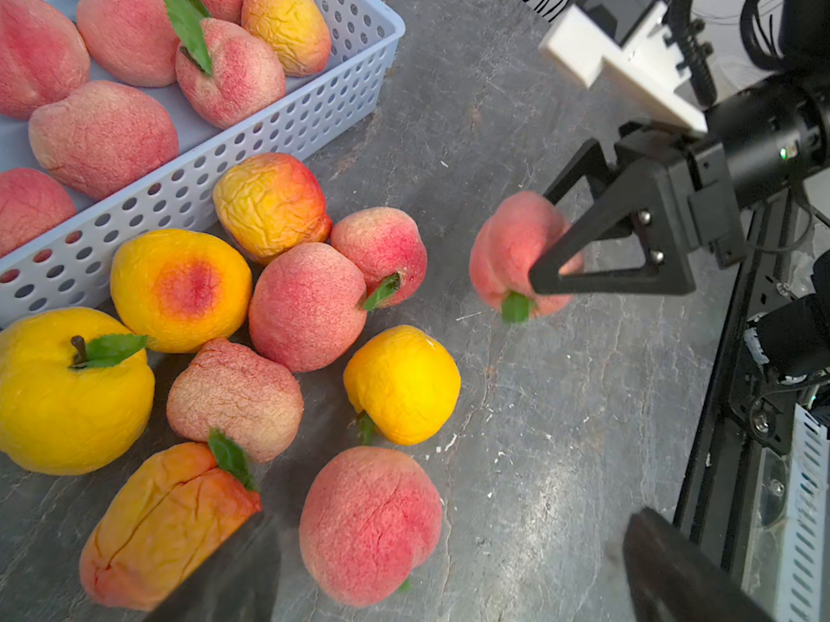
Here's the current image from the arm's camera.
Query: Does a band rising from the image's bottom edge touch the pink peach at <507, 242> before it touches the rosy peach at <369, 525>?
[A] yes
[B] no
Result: B
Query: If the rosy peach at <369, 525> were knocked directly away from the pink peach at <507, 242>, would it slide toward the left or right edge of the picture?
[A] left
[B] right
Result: A
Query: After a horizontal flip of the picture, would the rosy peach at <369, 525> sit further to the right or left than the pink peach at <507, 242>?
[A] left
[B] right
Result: B
